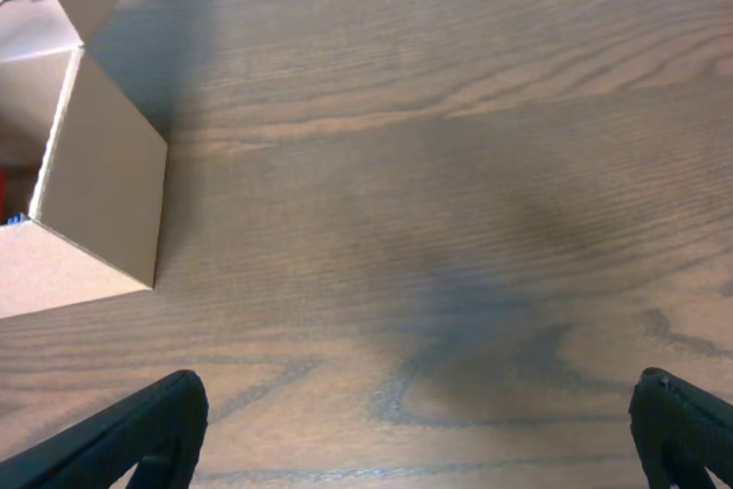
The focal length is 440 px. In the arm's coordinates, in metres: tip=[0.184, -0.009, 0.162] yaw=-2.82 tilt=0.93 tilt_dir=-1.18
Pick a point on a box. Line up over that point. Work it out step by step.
Box: pixel (75, 147)
Spot straight below the gripper: (442, 451)
Offset right in the picture ≈ -0.208 m
Offset up in the picture ≈ 0.155 m
Picture right, in the arm's axes = (cos(yaw), sin(yaw)) = (cos(-2.82), sin(-2.82)) = (-0.949, -0.316)
Picture up, in the arm's axes = (-sin(yaw), cos(yaw)) = (0.316, -0.949)
Move = offset right * picture right + offset up * picture up = -0.208 * (-0.949, -0.316) + 0.155 * (0.316, -0.949) = (0.246, -0.081) m
New position = tip + move = (0.184, -0.009) + (0.246, -0.081) = (0.430, -0.090) m
Distance to move = sqrt(0.246^2 + (-0.081)^2) = 0.259 m
Lined up before the move (within 0.02 m)? 0.259 >= 0.02, so no
